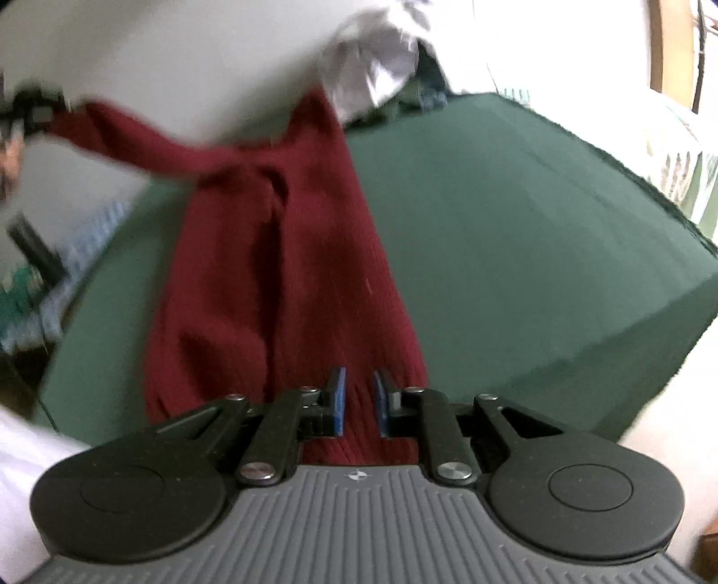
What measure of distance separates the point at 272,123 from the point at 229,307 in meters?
0.600

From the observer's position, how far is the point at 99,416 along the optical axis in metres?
0.228

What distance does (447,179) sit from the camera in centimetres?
31.9

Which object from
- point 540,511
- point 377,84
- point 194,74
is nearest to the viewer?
point 540,511

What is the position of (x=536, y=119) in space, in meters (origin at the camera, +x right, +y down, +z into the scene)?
(0.251, -0.237, 0.368)

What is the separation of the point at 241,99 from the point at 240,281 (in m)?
0.656

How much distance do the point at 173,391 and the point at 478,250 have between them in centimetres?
24.0

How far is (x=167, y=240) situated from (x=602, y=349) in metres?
0.508

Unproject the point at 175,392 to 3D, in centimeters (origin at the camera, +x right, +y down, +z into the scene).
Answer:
(-11.4, 6.5, 17.6)

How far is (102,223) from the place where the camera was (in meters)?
0.689

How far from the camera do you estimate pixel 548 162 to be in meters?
0.294

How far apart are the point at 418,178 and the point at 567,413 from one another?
26.9 cm

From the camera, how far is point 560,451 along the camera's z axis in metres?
0.055

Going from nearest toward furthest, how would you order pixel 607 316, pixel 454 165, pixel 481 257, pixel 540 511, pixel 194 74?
pixel 540 511 < pixel 607 316 < pixel 481 257 < pixel 454 165 < pixel 194 74

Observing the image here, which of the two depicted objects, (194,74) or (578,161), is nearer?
(578,161)

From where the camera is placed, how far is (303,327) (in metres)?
0.192

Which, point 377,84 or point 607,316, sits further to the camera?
point 377,84

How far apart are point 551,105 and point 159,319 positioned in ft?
3.197

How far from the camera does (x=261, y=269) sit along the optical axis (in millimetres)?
271

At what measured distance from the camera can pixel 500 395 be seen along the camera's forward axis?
169 millimetres

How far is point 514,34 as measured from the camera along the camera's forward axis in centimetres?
61.0

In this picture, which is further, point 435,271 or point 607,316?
point 435,271

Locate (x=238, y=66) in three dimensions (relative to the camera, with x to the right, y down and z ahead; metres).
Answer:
(-0.287, -0.535, 0.624)
